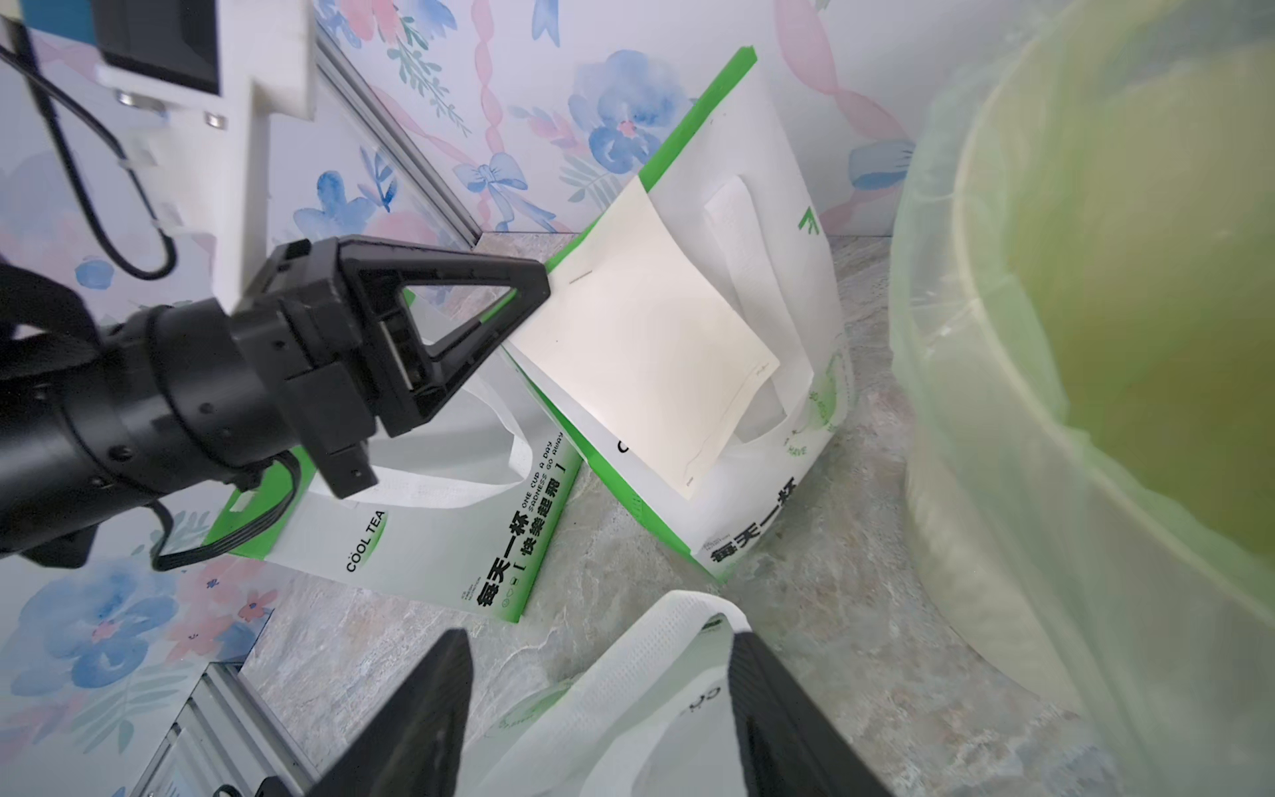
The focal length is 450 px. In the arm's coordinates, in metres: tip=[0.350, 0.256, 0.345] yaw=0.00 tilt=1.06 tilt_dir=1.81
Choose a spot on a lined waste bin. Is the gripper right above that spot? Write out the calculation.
Lined waste bin: at (967, 415)
Spot straight below the gripper: (773, 684)
Offset right in the picture ≈ 0.094 m
Offset up in the picture ≈ 0.060 m
Picture right, in the arm's axes = (cos(yaw), sin(yaw)) = (cos(0.00), sin(0.00)) = (1.000, 0.000)
Picture up, in the arm's axes = (-sin(yaw), cos(yaw)) = (0.000, 1.000)
Move = offset right × picture right + offset up × picture up = 0.094 × (1.000, 0.000) + 0.060 × (0.000, 1.000) = (0.094, 0.060) m
New position = tip + move = (0.350, 0.256) + (0.094, 0.060) = (0.444, 0.316) m
Distance to move = √(0.094² + 0.060²) = 0.112 m
Lined up (within 0.02 m)? 0.112 ≥ 0.02, so no
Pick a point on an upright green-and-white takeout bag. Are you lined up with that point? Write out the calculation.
Upright green-and-white takeout bag: at (778, 173)
Spot straight below the gripper: (773, 684)
Offset right in the picture ≈ 0.068 m
Offset up in the picture ≈ 0.219 m
Picture right, in the arm's axes = (cos(yaw), sin(yaw)) = (cos(0.00), sin(0.00)) = (1.000, 0.000)
Picture up, in the arm's axes = (-sin(yaw), cos(yaw)) = (0.000, 1.000)
Move = offset right × picture right + offset up × picture up = 0.068 × (1.000, 0.000) + 0.219 × (0.000, 1.000) = (0.068, 0.219) m
New position = tip + move = (0.350, 0.256) + (0.068, 0.219) = (0.418, 0.475) m
Distance to move = √(0.068² + 0.219²) = 0.229 m
Lined up (within 0.02 m)? 0.229 ≥ 0.02, so no
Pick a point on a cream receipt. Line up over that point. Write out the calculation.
Cream receipt: at (641, 344)
Spot straight below the gripper: (773, 684)
Offset right in the picture ≈ -0.015 m
Offset up in the picture ≈ 0.134 m
Picture right, in the arm's axes = (cos(yaw), sin(yaw)) = (cos(0.00), sin(0.00)) = (1.000, 0.000)
Picture up, in the arm's axes = (-sin(yaw), cos(yaw)) = (0.000, 1.000)
Move = offset right × picture right + offset up × picture up = -0.015 × (1.000, 0.000) + 0.134 × (0.000, 1.000) = (-0.015, 0.134) m
New position = tip + move = (0.350, 0.256) + (-0.015, 0.134) = (0.335, 0.390) m
Distance to move = √((-0.015)² + 0.134²) = 0.135 m
Already lined up (within 0.02 m)? 0.135 ≥ 0.02, so no
